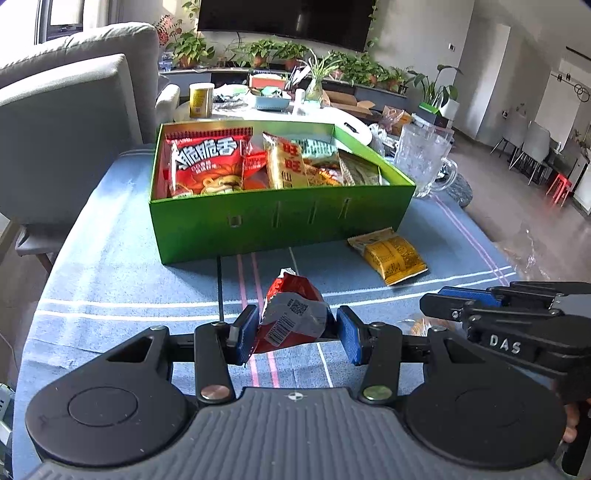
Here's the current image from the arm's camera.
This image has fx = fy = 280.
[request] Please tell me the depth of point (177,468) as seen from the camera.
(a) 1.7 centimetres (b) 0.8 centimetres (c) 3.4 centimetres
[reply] (c)
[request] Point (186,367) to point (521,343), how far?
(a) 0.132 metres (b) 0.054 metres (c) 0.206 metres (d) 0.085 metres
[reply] (c)
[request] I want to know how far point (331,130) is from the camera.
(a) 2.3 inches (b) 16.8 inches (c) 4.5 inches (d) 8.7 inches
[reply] (b)
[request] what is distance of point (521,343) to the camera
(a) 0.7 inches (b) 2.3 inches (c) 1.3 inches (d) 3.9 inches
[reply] (d)
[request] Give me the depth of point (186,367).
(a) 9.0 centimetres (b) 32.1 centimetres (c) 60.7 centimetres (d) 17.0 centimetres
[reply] (d)
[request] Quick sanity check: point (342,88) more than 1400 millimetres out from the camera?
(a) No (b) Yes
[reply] (b)
